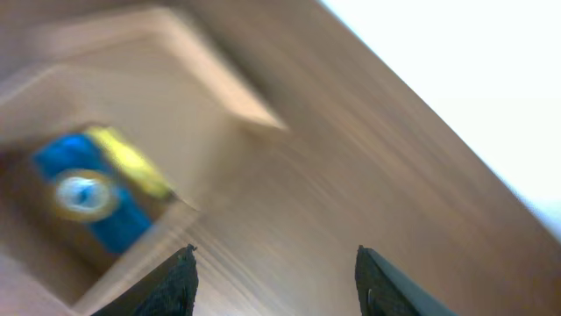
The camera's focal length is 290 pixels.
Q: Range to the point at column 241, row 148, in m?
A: 0.399m
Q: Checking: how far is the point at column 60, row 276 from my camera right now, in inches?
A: 10.5in
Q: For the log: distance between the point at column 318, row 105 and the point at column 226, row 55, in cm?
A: 15.5cm
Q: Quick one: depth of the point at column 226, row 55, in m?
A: 0.411m
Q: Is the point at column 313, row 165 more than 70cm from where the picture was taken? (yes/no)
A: No
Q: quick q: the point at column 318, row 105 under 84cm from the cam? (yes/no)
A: Yes
